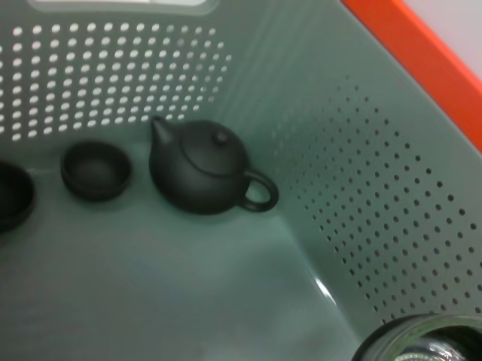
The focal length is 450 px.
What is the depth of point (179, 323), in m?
0.299
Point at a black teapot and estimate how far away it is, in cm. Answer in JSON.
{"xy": [201, 172], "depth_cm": 32.5}
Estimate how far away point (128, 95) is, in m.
0.318
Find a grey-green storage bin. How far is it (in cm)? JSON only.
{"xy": [369, 241], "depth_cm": 32.1}
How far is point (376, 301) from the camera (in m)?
0.328
